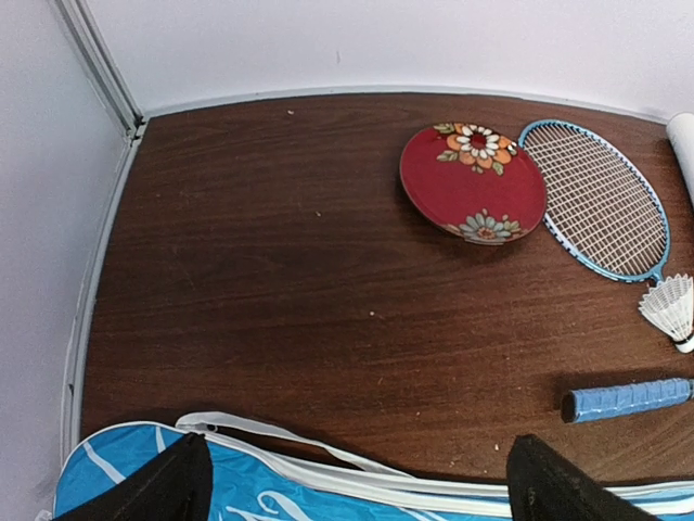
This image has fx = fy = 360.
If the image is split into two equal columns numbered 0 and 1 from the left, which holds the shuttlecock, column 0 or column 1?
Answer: Column 1
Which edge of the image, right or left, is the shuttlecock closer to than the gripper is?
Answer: Right
